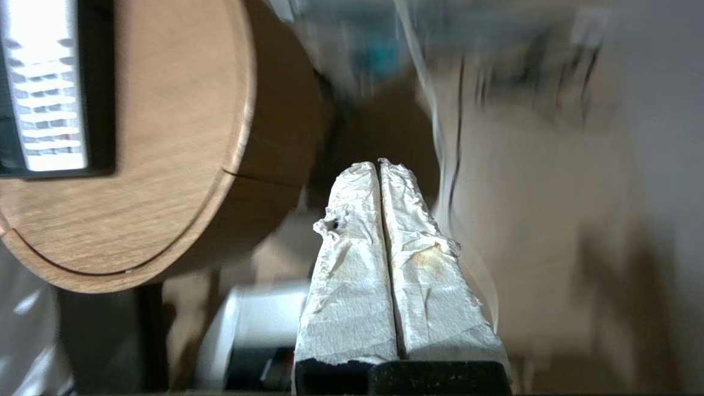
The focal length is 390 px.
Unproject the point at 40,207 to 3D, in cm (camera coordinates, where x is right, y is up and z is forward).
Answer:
(-34.1, -1.0, 41.0)

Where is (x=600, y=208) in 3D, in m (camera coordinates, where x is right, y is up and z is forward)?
(0.463, -0.019, 0.738)

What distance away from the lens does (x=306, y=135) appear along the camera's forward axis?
447 mm

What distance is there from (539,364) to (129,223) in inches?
29.66

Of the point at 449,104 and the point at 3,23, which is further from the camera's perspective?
the point at 449,104

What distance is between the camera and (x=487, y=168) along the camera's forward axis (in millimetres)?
842

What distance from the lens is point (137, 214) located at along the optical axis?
1.227ft

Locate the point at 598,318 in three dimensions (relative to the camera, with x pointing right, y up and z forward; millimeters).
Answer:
(450, -222, 721)

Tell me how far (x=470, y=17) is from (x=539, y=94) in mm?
212

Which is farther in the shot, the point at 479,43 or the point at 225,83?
the point at 479,43

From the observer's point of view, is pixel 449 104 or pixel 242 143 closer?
pixel 242 143

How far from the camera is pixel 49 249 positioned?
0.409 metres

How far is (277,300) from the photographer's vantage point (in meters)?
0.666

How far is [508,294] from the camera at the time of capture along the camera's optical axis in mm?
786

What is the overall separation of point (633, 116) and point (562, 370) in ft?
1.599

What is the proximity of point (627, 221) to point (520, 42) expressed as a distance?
0.403 meters

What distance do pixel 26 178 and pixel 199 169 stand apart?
195 millimetres

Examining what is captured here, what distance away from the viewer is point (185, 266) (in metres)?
0.385

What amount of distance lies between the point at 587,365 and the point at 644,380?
87 millimetres

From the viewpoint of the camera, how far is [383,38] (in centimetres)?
80.3

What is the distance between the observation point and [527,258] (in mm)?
779
